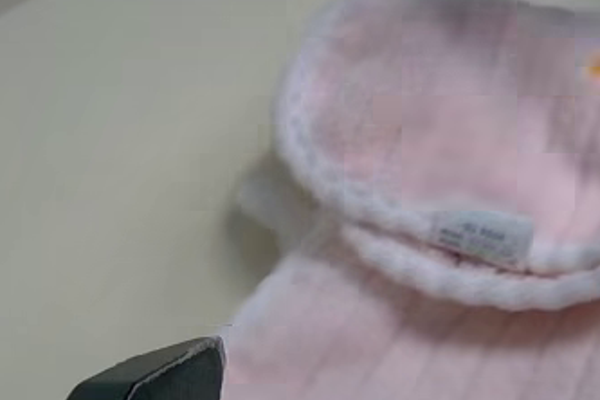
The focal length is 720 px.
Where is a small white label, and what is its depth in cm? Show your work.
Pixel: (496, 238)
Endpoints: (434, 227), (530, 245)
Span in pixels = sqrt((530 - 434)^2 + (245 - 227)^2) = 98 px
True span ≈ 2.3 cm
Distance from the camera = focal length * true span / span in pixels = 720 * 2.3 / 98 = 16.9 cm
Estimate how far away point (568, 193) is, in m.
0.193
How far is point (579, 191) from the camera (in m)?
0.193
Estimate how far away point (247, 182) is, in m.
0.244
